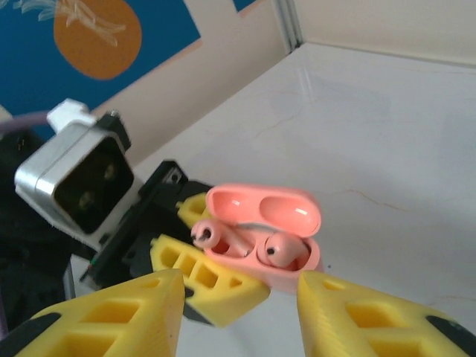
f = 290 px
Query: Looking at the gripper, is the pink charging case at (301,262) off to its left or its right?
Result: Looks like right.
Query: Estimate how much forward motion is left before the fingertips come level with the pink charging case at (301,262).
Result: Around 2.8 cm forward.
